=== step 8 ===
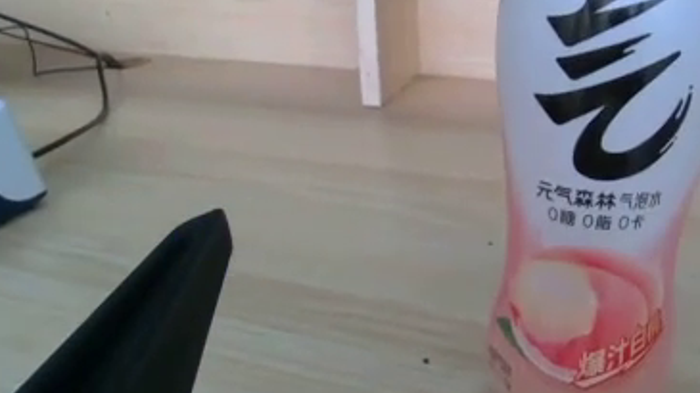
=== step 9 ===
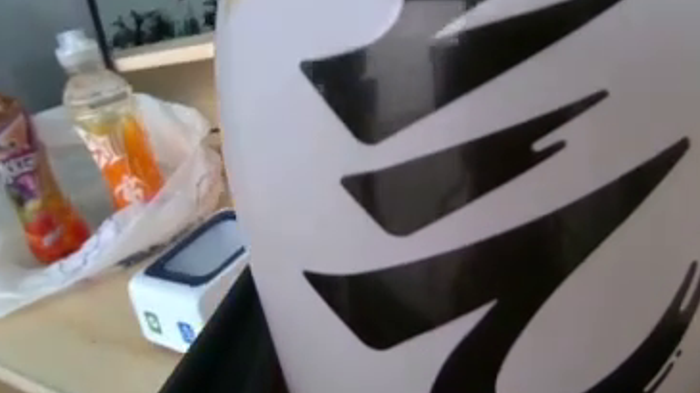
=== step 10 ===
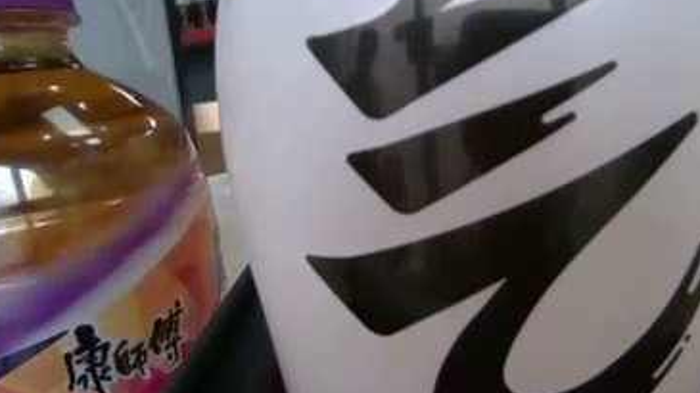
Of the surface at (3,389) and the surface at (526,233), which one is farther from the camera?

the surface at (3,389)

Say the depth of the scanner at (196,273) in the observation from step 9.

49.5 centimeters

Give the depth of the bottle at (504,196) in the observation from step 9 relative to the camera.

5.9 centimeters

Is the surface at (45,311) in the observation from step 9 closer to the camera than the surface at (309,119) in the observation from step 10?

no

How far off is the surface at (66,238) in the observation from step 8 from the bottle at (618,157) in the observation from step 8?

34.4 centimeters

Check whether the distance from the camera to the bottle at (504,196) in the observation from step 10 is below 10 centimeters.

yes

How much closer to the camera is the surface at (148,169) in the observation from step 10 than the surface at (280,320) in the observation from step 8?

17.4 centimeters

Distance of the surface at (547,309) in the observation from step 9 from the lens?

6.3 centimeters

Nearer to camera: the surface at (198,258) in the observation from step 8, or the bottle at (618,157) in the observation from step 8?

the surface at (198,258) in the observation from step 8

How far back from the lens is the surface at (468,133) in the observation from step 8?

47.4 centimeters

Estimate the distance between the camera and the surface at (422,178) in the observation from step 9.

6.0 centimeters

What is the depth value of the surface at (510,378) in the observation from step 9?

6.7 centimeters

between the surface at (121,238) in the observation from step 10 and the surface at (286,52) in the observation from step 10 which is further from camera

the surface at (121,238) in the observation from step 10

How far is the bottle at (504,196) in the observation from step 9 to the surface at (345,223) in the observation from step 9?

1.7 centimeters

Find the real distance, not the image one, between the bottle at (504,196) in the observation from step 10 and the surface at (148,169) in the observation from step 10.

8.4 centimeters

